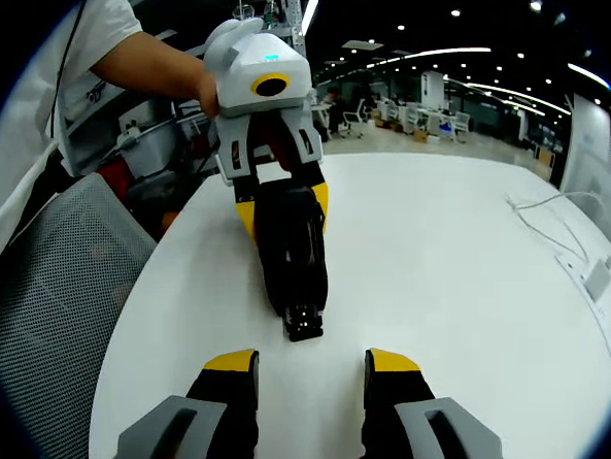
Going straight from the electric shaver @ (292, 250) to the point at (267, 93) covers 122 mm.
Measured from the camera, the electric shaver @ (292, 250) is 136 mm away.
Seen from the camera, the point at (267, 93) lies at a depth of 146 mm.
Between the point at (212, 179) and the point at (479, 247), the greater distance from the camera belongs to the point at (212, 179).
The point at (343, 82) and the point at (481, 131) are 3472 mm apart.
The depth of the point at (481, 131) is 3468 mm.
